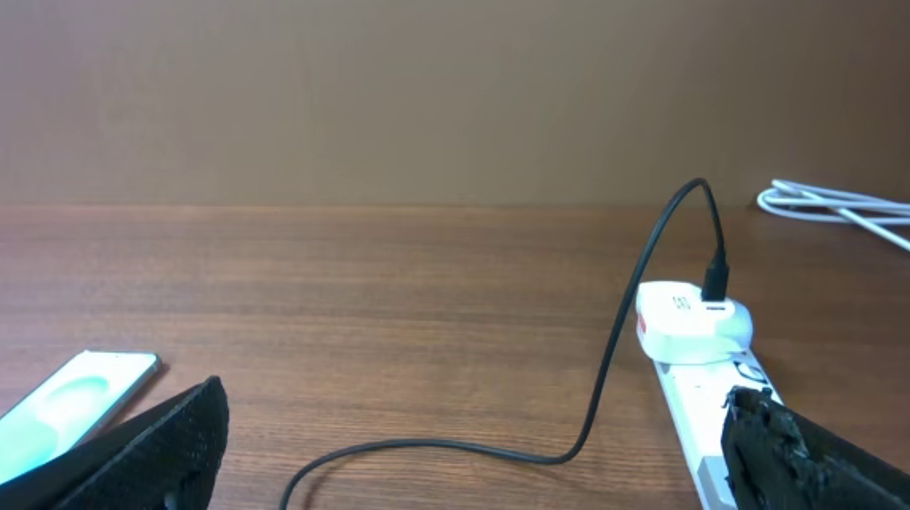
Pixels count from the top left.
How far must I push the gripper forward so the fingertips line up with the phone located at (77, 399)?
Options: 40.2 centimetres | 8.9 centimetres | 18.9 centimetres
18.9 centimetres
What lateral offset do the fingertips have to make up to be aligned with the phone located at (77, 399)?
Options: left by 27.0 centimetres | right by 27.0 centimetres
left by 27.0 centimetres
